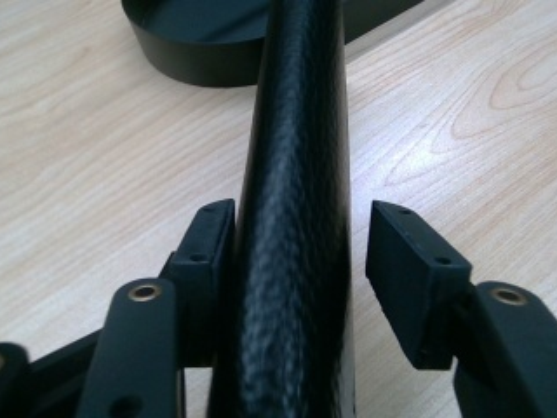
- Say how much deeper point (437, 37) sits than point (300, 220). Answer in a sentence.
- Point (437, 37) is farther from the camera than point (300, 220) by 0.157 m.
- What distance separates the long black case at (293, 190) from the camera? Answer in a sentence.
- In this image, the depth of the long black case at (293, 190) is roughly 0.083 m.
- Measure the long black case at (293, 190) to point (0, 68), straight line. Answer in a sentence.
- Point (0, 68) lies at a distance from the long black case at (293, 190) of about 0.292 m.
